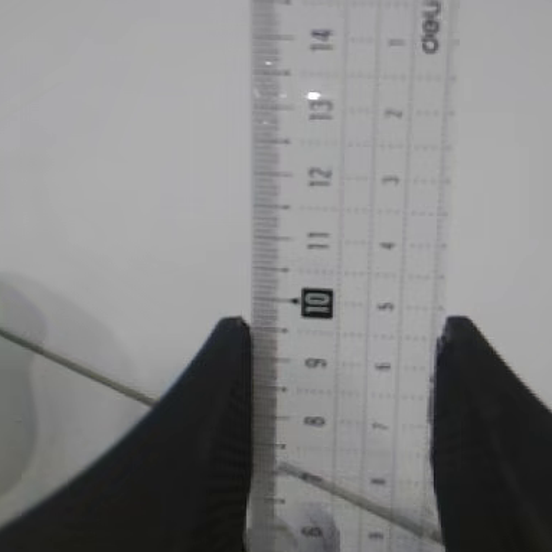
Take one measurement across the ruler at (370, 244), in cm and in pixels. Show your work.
True size ~ 3.1 cm
Edge pixels: (254, 244), (446, 245)
Apparent size = sqrt((446 - 254)**2 + (245 - 244)**2) = 192 px
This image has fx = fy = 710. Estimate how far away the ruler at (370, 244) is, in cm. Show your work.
Distance = focal length * true size / apparent size = 710 * 3.1 / 192 = 11.5 cm
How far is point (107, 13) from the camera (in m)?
0.60
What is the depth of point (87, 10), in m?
0.60
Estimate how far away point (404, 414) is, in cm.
12.2
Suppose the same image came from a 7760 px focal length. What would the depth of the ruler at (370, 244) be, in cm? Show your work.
Distance = focal length * true size / apparent size = 7760 * 3.1 / 192 = 125.3 cm
